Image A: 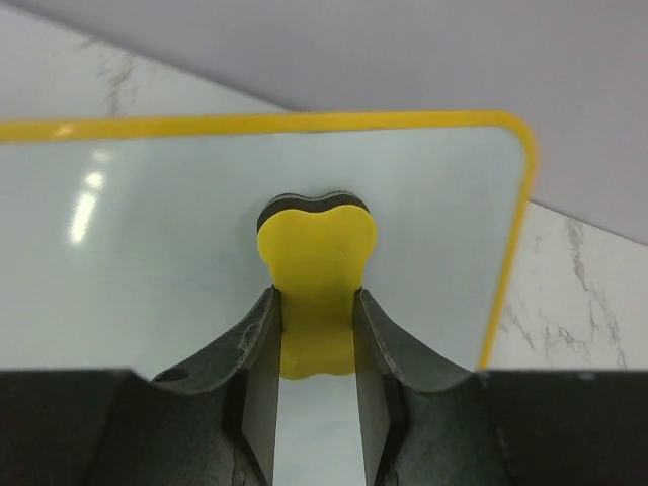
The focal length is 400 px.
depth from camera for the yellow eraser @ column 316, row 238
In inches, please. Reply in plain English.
5.2 inches, roughly.
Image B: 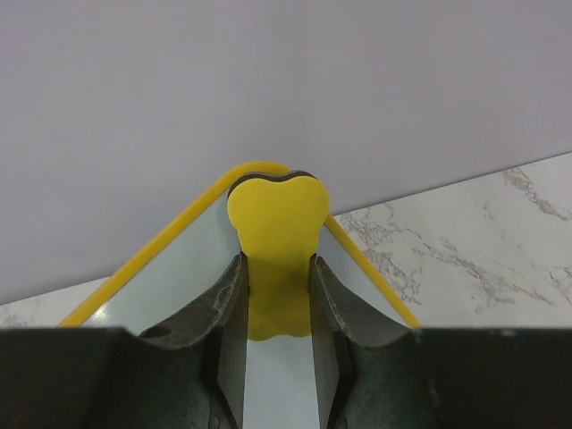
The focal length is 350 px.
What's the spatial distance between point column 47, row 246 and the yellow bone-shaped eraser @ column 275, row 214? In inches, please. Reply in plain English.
approx 12.7 inches
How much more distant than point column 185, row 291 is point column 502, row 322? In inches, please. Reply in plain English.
Around 4.9 inches, I think.
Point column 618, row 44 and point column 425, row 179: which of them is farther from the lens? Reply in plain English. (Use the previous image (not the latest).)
point column 618, row 44
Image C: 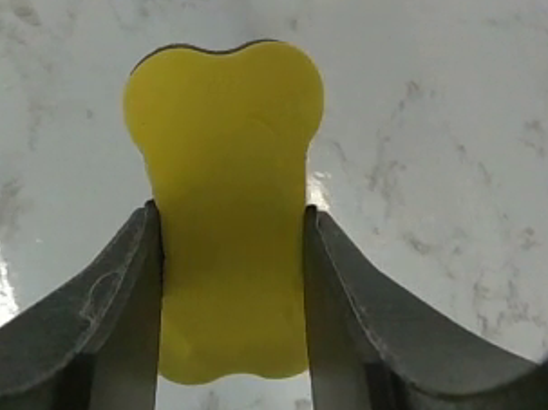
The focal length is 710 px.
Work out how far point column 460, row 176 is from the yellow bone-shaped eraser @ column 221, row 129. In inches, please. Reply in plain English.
Somewhere around 4.4 inches.
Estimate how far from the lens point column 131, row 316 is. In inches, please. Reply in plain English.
3.9 inches or so.
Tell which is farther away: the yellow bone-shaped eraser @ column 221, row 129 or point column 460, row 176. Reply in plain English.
My answer is point column 460, row 176.
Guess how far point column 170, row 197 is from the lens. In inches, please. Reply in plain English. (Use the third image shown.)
5.3 inches.
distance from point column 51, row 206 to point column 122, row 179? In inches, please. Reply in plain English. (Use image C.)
Estimated: 0.9 inches.
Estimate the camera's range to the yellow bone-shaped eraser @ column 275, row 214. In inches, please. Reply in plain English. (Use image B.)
Looks like 5.2 inches.
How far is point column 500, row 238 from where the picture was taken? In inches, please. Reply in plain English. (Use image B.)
Maybe 12.8 inches.
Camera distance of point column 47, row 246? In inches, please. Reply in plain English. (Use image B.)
That's 13.8 inches.
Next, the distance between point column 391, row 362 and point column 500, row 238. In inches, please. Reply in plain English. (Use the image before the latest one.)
I get 13.3 inches.
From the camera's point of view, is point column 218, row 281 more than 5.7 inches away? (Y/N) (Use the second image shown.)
N.
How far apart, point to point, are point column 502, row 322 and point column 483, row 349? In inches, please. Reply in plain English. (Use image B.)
It's about 12.6 inches.
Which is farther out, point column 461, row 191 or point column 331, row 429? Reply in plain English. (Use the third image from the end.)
It's point column 331, row 429.
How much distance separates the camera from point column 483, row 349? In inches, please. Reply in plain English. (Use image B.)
Somewhere near 1.3 inches.
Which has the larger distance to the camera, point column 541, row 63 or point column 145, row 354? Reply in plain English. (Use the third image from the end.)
The farther one is point column 541, row 63.
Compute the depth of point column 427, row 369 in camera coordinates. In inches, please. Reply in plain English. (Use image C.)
2.9 inches from the camera.
